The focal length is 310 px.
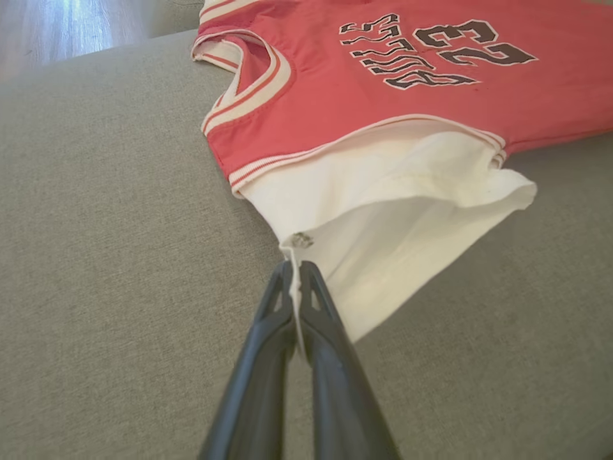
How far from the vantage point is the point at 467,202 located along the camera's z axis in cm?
13.3

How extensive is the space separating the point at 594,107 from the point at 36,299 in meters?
0.388

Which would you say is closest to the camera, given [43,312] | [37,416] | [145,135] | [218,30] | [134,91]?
[37,416]

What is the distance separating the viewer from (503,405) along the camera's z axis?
16.4 centimetres

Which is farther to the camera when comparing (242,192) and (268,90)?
(268,90)

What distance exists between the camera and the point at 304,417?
150 millimetres

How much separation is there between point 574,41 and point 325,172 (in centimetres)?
30.0

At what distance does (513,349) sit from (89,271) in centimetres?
25.3

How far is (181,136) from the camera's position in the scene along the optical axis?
0.238m

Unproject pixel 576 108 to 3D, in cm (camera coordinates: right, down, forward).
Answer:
(18.8, -8.5, 21.9)

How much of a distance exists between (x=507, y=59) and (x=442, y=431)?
0.981 feet

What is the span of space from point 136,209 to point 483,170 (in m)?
0.204

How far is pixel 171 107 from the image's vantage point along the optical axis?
25.7 centimetres

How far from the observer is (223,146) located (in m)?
0.221

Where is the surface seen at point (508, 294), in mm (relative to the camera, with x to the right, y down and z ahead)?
(121, 38, 187)

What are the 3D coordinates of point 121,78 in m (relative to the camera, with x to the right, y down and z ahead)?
(-0.175, -0.143, 0.288)

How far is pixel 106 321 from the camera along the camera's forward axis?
0.167 m

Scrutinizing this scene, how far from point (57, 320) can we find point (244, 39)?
0.916 ft

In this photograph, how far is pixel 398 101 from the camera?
0.236 metres

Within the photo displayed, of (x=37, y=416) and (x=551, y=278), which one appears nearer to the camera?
(x=37, y=416)

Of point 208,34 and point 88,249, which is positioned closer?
point 88,249

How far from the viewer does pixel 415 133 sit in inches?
7.05

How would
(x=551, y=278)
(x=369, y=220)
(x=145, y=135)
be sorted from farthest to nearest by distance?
1. (x=145, y=135)
2. (x=551, y=278)
3. (x=369, y=220)
